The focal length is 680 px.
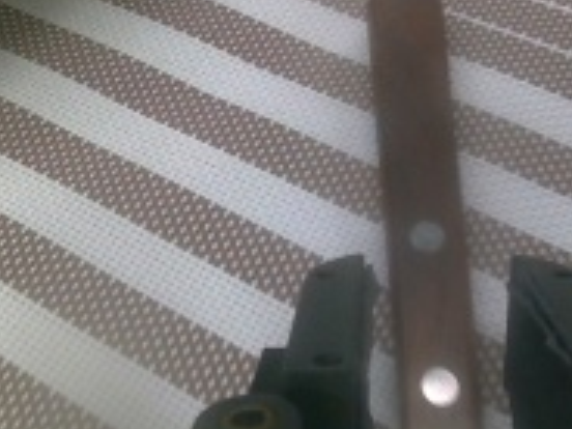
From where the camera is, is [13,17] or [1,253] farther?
[13,17]

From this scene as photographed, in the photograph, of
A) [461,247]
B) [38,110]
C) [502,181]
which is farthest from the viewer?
[38,110]

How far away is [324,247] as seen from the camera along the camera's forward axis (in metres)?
0.130

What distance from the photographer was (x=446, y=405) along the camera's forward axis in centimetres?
9.5

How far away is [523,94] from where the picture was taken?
0.140 meters

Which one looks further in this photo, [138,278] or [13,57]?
[13,57]

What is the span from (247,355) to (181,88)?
65 millimetres

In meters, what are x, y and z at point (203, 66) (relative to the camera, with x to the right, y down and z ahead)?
(-0.018, -0.033, 0.158)

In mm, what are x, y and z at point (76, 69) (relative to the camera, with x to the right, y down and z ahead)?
(-46, -32, 162)

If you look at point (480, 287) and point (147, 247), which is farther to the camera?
point (147, 247)

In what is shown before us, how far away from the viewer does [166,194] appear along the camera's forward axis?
0.141 m

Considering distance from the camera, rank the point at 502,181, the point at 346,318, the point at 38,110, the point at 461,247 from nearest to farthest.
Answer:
the point at 346,318 < the point at 461,247 < the point at 502,181 < the point at 38,110

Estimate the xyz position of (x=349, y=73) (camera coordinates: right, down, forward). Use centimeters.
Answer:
(1.4, -3.1, 15.1)

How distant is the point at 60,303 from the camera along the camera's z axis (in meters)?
0.133

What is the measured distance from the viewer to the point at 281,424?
63 mm

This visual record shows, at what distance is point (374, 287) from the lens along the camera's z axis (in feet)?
0.328

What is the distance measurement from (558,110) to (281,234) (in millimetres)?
63

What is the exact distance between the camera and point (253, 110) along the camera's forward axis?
149 mm

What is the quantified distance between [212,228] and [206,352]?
26 mm

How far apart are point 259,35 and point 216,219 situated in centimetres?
4.8

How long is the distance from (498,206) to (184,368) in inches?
2.60

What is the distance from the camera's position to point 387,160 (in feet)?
0.420

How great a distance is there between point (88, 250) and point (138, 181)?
0.017m
